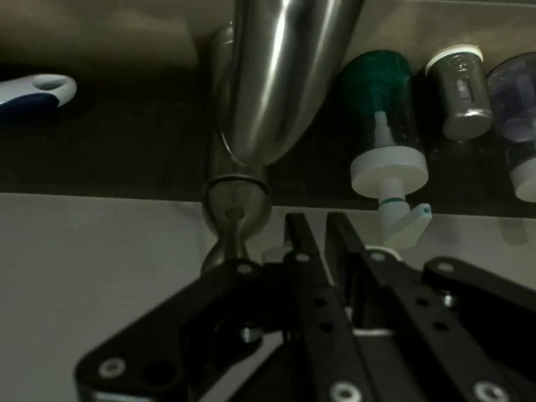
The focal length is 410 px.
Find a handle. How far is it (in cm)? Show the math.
Position in the image: (33, 94)
Edge pixels: (3, 81), (3, 115)
Span in pixels = 115 − 81 = 34 px
Real span ≈ 2.8 cm
Distance from the camera = focal length × real span / span in pixels = 410 × 2.8 / 34 = 33.8 cm
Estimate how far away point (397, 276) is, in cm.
11.6
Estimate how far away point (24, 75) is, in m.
0.390
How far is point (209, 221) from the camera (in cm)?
27.8
